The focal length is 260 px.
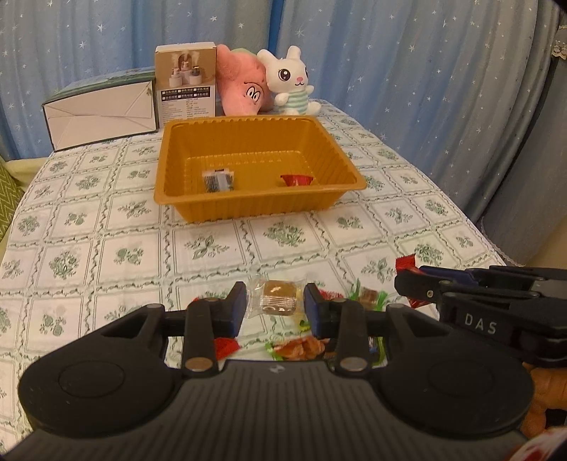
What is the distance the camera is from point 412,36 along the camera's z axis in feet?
2.082

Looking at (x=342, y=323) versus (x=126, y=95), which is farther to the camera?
(x=126, y=95)

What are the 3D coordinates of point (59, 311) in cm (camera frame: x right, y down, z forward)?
(-24.5, 9.8, 20.9)

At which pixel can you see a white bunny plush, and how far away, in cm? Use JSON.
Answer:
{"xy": [289, 87], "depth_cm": 53.5}

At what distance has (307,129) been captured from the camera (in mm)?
456

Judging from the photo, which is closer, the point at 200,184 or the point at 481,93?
the point at 200,184

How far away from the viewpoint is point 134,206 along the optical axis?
343 mm

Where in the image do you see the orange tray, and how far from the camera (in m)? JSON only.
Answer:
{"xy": [177, 199], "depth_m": 0.273}

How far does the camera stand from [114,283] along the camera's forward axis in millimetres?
252

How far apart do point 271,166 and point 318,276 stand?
0.218 metres

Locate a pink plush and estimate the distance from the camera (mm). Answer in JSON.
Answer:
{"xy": [243, 87], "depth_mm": 532}

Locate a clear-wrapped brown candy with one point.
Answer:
[277,297]

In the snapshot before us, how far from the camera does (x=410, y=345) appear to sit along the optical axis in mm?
64

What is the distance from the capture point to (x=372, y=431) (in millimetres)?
38

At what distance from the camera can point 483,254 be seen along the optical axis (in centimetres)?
34.7

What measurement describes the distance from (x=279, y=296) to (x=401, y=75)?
932mm

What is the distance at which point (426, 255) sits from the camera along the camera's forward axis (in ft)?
1.102

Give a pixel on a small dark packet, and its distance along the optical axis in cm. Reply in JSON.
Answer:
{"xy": [217, 180], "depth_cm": 36.6}

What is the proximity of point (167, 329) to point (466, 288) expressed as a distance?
0.152 m

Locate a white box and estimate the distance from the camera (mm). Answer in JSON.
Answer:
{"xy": [99, 117], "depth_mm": 433}

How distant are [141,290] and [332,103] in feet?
2.741

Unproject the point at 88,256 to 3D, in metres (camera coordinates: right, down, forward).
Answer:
(-0.238, 0.041, 0.270)

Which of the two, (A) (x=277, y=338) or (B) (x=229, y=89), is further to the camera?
(B) (x=229, y=89)
